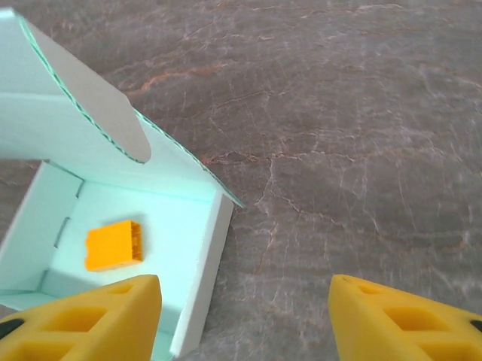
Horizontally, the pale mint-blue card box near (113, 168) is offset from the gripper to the left.
